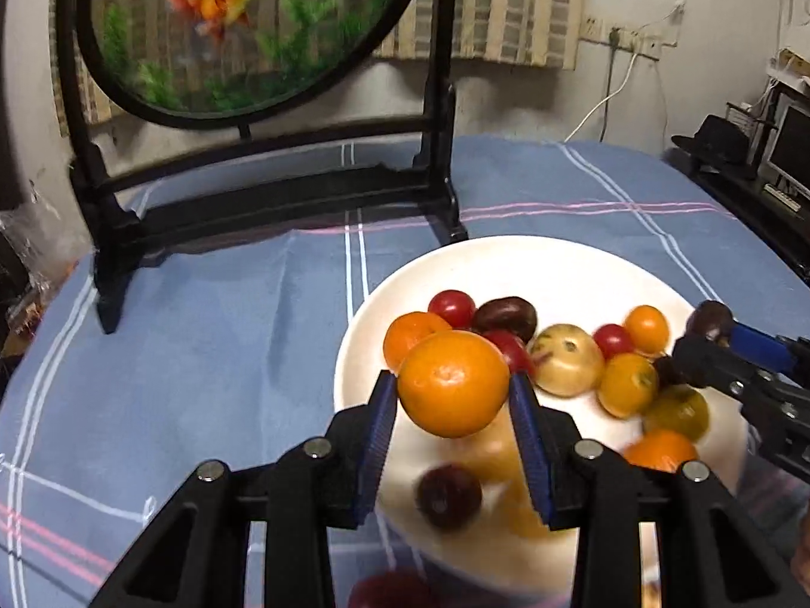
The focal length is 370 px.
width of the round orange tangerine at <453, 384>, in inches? 1.4 in
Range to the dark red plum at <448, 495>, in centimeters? 13.7 cm
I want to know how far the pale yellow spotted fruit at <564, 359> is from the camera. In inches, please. 7.8 in
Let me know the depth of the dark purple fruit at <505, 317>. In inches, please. 8.3 in
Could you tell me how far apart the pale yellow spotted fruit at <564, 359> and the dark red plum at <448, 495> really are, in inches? 4.0 in
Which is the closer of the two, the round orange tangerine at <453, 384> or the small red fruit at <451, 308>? the round orange tangerine
